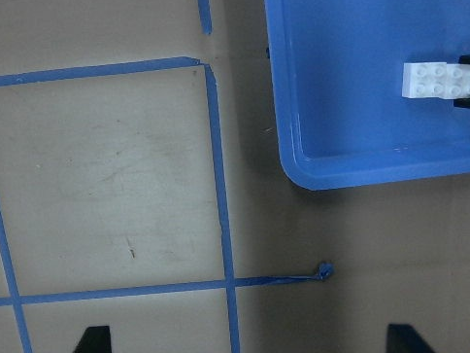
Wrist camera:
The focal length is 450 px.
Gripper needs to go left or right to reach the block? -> Right
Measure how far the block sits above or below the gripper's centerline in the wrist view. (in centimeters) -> Up 10.8 cm
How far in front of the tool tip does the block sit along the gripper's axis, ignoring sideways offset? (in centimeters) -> 27.1 cm
